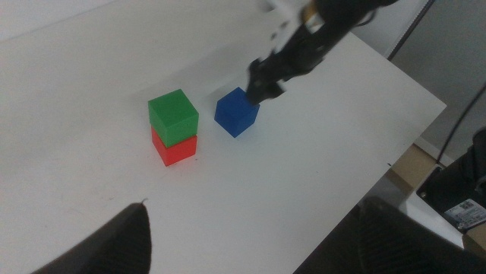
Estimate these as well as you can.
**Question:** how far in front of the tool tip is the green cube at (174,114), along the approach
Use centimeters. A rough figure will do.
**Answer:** 33 centimeters

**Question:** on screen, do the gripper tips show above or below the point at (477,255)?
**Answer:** above

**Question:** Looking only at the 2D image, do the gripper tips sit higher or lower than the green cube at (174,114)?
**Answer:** lower

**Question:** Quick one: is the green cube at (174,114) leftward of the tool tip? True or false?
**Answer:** true

